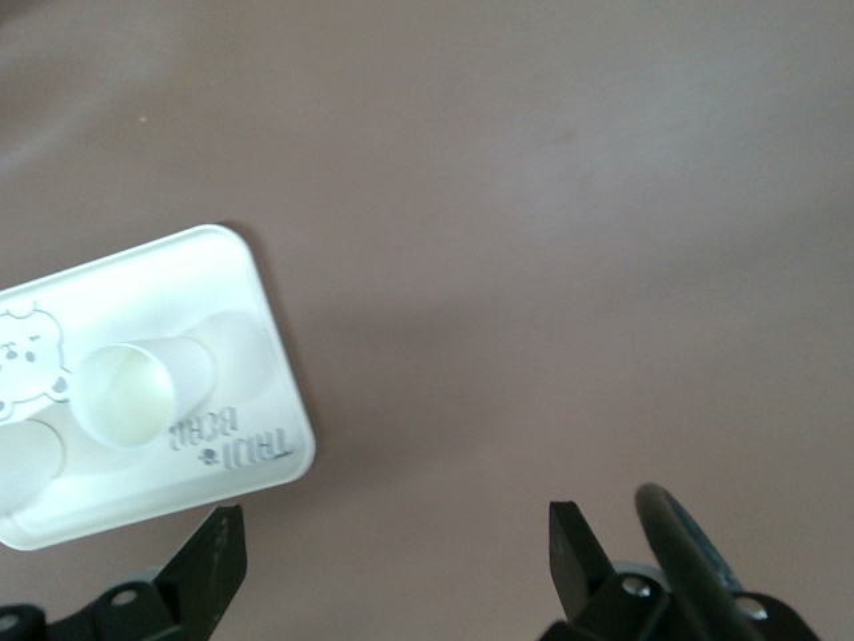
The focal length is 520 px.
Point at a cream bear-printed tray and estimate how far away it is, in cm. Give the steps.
Location: (191, 283)
Opposite edges: (95, 261), (163, 513)
Span in pixels = sqrt((163 - 95)^2 + (513 - 261)^2) = 261 px
Actual span ≈ 22.1 cm
Distance = focal length * actual span / span in pixels = 520 * 22.1 / 261 = 44.0 cm
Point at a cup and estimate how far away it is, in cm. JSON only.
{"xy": [138, 386], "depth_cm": 40.5}
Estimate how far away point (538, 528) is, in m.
0.429
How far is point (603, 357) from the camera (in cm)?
40.6
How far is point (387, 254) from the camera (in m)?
0.408
